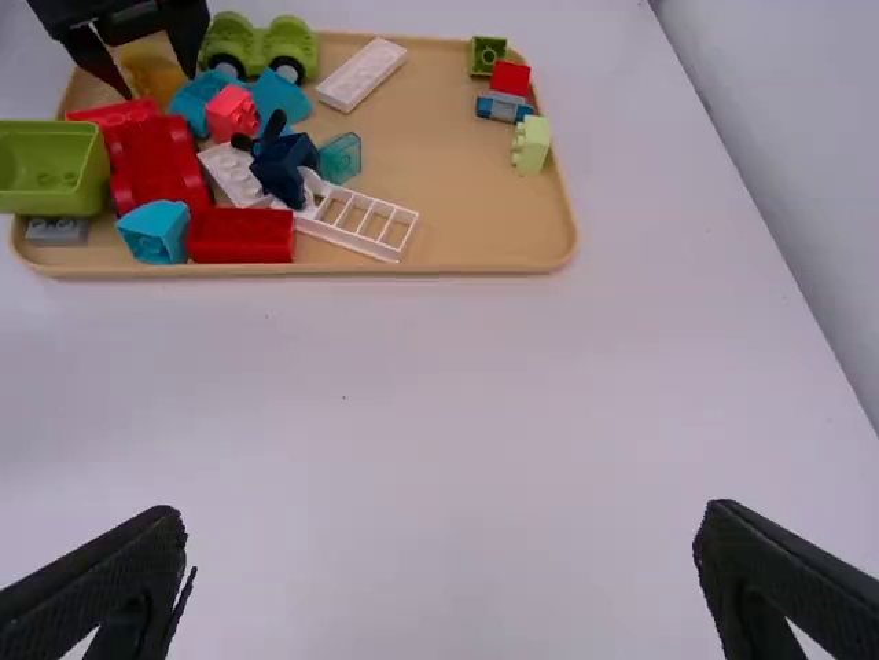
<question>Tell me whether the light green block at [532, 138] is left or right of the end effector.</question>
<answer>right</answer>
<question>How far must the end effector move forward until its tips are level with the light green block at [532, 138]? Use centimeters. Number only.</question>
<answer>36.7</answer>
